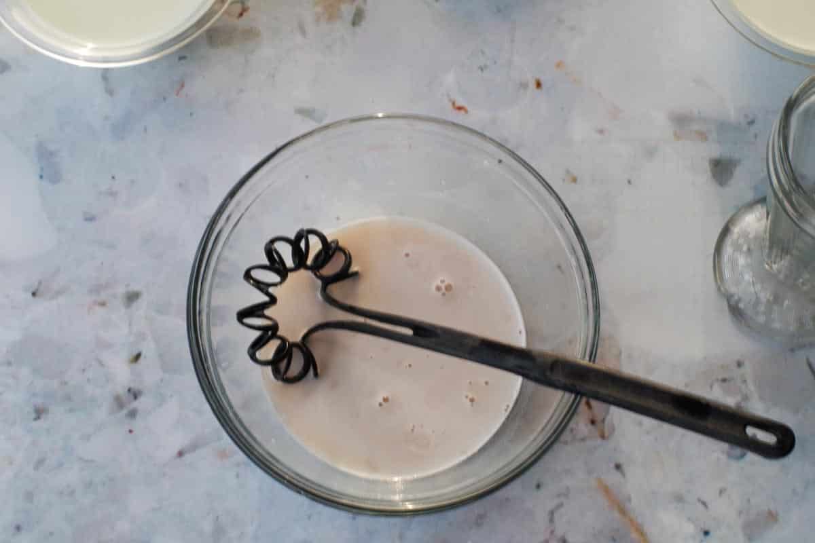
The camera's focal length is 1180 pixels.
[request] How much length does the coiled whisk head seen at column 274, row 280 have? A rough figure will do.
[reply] 3 in
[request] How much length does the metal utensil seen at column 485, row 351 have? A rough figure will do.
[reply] 10 in
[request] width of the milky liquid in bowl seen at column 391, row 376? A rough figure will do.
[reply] 5 in
